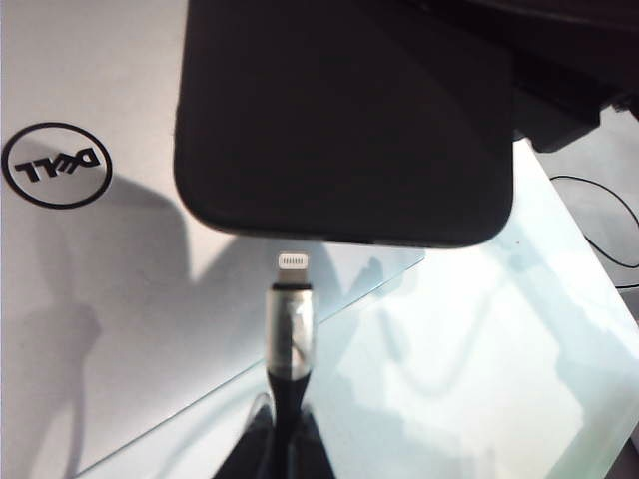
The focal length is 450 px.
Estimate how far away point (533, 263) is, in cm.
35.1
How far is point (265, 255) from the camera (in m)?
0.222
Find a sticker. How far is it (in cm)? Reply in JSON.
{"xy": [56, 165], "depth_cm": 19.0}
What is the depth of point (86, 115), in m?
0.203
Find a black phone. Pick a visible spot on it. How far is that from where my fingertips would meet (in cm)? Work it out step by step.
Where the fingertips would meet: at (283, 422), depth ≈ 9.5 cm
Black phone: at (340, 120), depth ≈ 9.8 cm
Forward = object depth − fingertip depth = 9.8 − 9.5 = 0.3 cm
Right of the fingertips ≈ 1.2 cm
Down from the fingertips ≈ -6.4 cm
Straight-line distance = √(forward² + right² + down²) = √(0.3² + 1.2² + (-6.4)²) = 6.5 cm
